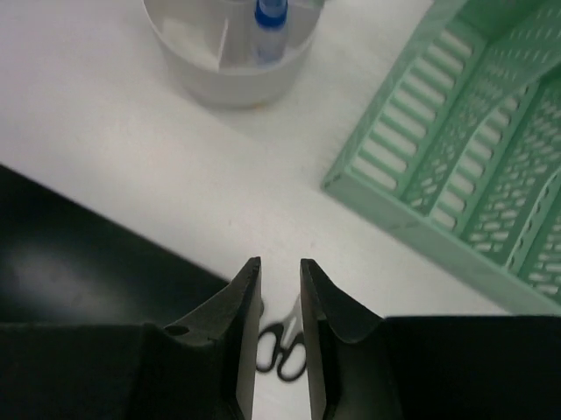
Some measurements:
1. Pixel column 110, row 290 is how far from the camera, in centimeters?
32.7 cm
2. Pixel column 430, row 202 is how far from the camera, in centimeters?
29.6 cm
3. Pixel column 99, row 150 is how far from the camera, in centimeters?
34.1 cm
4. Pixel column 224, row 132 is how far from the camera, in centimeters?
35.9 cm
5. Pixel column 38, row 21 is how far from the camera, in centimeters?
34.4 cm
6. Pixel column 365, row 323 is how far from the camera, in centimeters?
7.9 cm
